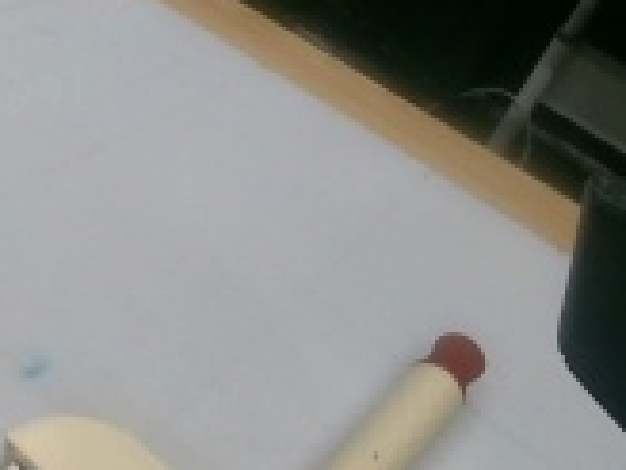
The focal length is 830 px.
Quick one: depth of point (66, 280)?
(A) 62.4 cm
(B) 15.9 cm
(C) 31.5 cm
(C)
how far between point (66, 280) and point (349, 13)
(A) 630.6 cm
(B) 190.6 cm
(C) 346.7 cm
(B)
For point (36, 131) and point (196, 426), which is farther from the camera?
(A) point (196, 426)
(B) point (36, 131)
(B)
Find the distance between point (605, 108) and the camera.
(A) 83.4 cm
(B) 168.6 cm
(B)
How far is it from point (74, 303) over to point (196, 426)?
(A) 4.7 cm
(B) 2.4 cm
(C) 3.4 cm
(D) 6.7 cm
(D)
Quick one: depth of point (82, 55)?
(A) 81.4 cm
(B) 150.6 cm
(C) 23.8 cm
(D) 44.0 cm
(D)
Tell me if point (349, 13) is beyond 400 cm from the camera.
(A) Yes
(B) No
(B)
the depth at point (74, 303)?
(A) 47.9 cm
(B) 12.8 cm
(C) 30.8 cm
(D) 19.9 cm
(C)
